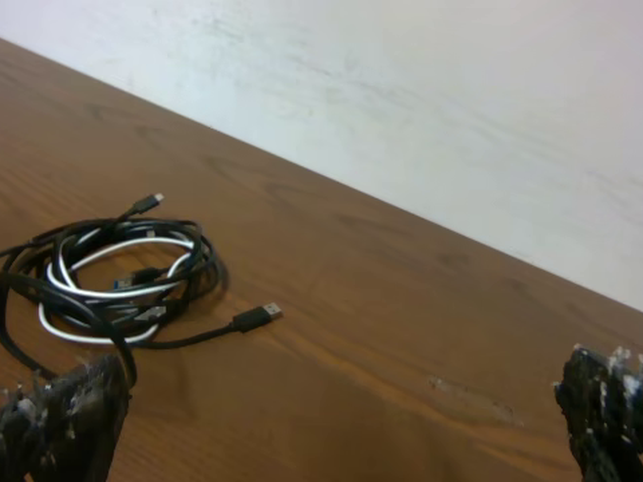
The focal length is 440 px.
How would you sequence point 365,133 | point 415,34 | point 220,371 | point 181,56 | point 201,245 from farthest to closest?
point 181,56 → point 365,133 → point 415,34 → point 201,245 → point 220,371

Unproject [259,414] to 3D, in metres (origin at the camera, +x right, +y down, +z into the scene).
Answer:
(-0.040, 0.113, 0.285)

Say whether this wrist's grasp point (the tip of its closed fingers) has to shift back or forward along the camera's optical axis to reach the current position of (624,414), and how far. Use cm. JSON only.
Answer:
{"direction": "back", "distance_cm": 2.2}

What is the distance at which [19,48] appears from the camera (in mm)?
745

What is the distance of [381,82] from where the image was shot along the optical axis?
0.572 m

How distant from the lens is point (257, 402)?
29.3cm

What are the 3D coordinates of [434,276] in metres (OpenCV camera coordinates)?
(0.129, 0.040, 0.493)

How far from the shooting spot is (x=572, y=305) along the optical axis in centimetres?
52.5

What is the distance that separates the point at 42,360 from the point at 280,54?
0.484 m

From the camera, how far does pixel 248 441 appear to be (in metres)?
0.268

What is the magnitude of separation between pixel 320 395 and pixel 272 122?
0.451 metres

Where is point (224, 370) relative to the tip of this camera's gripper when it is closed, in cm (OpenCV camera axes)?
(-7.1, 5.6, 21.3)

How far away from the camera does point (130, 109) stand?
661 millimetres

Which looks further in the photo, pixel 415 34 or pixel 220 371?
pixel 415 34

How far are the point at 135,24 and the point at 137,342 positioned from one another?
0.561 m

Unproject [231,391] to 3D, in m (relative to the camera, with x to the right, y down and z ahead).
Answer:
(-0.061, 0.101, 0.295)

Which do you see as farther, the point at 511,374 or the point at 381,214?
the point at 381,214

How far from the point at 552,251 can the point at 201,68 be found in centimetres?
57.0

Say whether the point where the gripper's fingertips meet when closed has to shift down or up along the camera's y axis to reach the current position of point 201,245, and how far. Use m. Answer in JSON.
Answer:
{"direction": "up", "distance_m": 0.030}

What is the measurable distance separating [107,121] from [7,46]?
12.64 inches

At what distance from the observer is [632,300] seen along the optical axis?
1.858 ft

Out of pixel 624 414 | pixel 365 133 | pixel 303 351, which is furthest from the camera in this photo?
pixel 365 133

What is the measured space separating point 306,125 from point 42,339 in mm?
445

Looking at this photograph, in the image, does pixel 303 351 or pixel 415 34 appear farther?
pixel 415 34

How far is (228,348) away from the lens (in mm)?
325

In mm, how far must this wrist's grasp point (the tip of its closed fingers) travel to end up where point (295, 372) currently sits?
237

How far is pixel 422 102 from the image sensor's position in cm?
56.2
